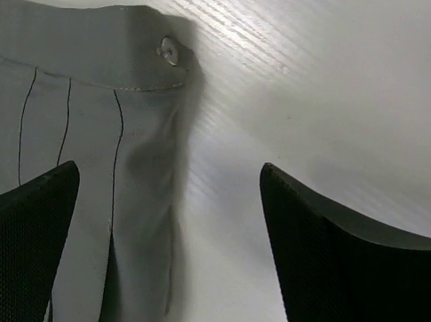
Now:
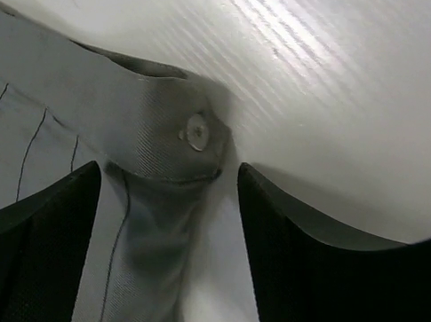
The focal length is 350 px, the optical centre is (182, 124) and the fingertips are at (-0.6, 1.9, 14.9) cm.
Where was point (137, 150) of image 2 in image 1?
[124, 69]
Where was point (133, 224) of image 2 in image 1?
[128, 137]
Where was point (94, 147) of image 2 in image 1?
[86, 82]
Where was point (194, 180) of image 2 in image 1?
[173, 88]
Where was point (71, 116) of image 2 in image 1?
[60, 66]
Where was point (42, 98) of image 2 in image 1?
[30, 59]
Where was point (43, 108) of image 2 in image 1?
[33, 68]
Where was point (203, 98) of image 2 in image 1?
[169, 26]
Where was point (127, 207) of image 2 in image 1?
[121, 125]
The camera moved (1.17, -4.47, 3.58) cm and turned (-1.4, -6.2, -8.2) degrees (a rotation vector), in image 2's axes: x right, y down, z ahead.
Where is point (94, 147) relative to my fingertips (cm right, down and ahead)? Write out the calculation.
Match in image 1: (86, 82)
Lens distortion: small
Corrected for the turn = (86, 82) rotated by (1.4, 6.2, 8.2) degrees = (133, 64)
Parallax in y = 64 - 147 = -83 px
Pixels from centre = 64 - 124 = -60 px
Depth = (focal length · move down - pixels from centre · move ahead) / parallax = (350 · (-4.47) - (-60) · 3.58) / (-83) = (-1564.5 - (-214.8)) / (-83) = -1349.7 / (-83) = 16.3 cm
Right of the camera = (x - centre x) · depth / focal length = (94 - 182) · 16.3 / 350 = -4.1 cm
Down from the camera = (y - centre y) · depth / focal length = (147 - 124) · 16.3 / 350 = 1.1 cm
Offset = (right, down, depth) - fingertips = (-4.1, 1.1, 16.3) - (-0.6, 1.9, 14.9) = (-3.5, -0.8, 1.4) cm
Would closing now pinch that exact spot? maybe
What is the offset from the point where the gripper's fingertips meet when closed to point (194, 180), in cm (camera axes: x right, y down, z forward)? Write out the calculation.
Match in image 1: (173, 88)
Lens distortion: small
Corrected for the turn = (173, 88) rotated by (1.4, 6.2, 8.2) degrees = (217, 81)
Parallax in y = 81 - 180 = -99 px
Pixels from centre = 81 - 124 = -43 px
Depth = (focal length · move down - pixels from centre · move ahead) / parallax = (350 · (-4.47) - (-43) · 3.58) / (-99) = (-1564.5 - (-153.94)) / (-99) = -1410.56 / (-99) = 14.2 cm
Right of the camera = (x - centre x) · depth / focal length = (194 - 182) · 14.2 / 350 = 0.5 cm
Down from the camera = (y - centre y) · depth / focal length = (180 - 124) · 14.2 / 350 = 2.3 cm
Offset = (right, down, depth) - fingertips = (0.5, 2.3, 14.2) - (-0.6, 1.9, 14.9) = (1.1, 0.4, -0.7) cm
Would closing now pinch that exact spot? yes
